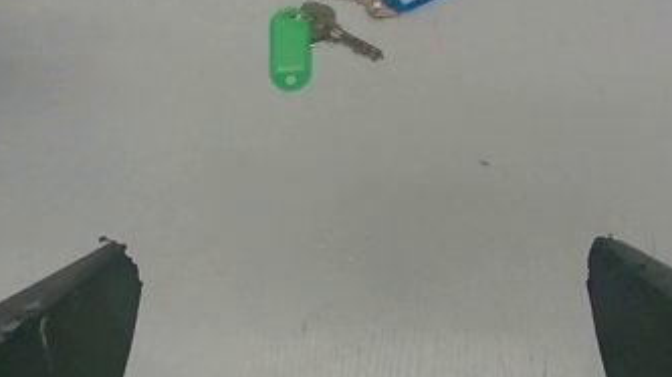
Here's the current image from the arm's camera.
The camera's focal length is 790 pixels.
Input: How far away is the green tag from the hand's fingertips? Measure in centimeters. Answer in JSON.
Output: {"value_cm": 28.9}
